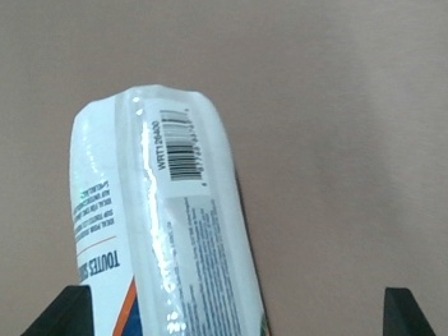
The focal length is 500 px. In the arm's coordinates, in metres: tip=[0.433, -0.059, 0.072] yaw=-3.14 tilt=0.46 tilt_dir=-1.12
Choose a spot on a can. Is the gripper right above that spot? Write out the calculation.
Can: pixel (178, 279)
Going straight down, the gripper lands at: (252, 314)
Offset right in the image ~ -0.021 m
Offset up in the image ~ 0.012 m
Image right, in the arm's axes = (cos(yaw), sin(yaw)) = (cos(-3.14), sin(-3.14)) = (-1.000, -0.002)
Image up, in the arm's axes = (-sin(yaw), cos(yaw)) = (0.002, -1.000)
Move = offset right * image right + offset up * image up = -0.021 * (-1.000, -0.002) + 0.012 * (0.002, -1.000) = (0.021, -0.012) m
Target = tip + move = (0.433, -0.059) + (0.021, -0.012) = (0.454, -0.071) m
Length of the move = sqrt(0.021**2 + (-0.012)**2) = 0.024 m
Lined up (within 0.02 m)? 0.024 >= 0.02, so no
